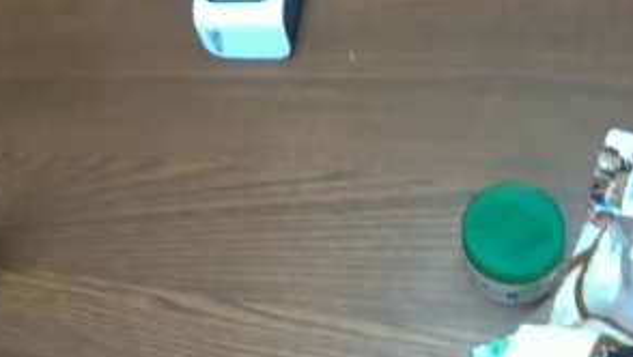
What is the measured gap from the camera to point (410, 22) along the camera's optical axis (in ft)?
2.137

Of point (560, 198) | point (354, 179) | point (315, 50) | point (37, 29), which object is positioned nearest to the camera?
point (560, 198)

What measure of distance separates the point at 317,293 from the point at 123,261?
0.600 feet

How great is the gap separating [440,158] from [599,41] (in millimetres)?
168

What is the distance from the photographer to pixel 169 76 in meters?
0.696

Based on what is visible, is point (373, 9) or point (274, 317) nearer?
point (274, 317)

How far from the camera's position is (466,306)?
539 mm

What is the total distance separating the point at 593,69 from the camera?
0.588 m

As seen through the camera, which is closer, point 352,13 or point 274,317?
point 274,317

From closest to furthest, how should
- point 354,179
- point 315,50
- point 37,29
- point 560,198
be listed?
1. point 560,198
2. point 354,179
3. point 315,50
4. point 37,29

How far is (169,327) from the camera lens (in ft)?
1.937

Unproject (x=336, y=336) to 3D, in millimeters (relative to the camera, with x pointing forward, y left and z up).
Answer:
(554, -15, -121)

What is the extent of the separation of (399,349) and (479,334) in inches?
2.34

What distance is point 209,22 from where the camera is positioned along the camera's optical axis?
640 mm

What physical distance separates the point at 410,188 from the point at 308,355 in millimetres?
158

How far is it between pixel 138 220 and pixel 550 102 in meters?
0.374

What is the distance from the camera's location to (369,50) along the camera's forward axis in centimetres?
65.0

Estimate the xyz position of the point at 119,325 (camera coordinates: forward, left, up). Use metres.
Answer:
(0.602, 0.170, -0.126)

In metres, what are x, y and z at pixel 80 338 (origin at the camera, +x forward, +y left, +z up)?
(0.607, 0.205, -0.139)

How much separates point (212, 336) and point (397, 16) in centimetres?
33.5

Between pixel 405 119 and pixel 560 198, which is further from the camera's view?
pixel 405 119

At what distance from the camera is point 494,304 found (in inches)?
21.09

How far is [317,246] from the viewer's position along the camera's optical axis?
58.7 centimetres
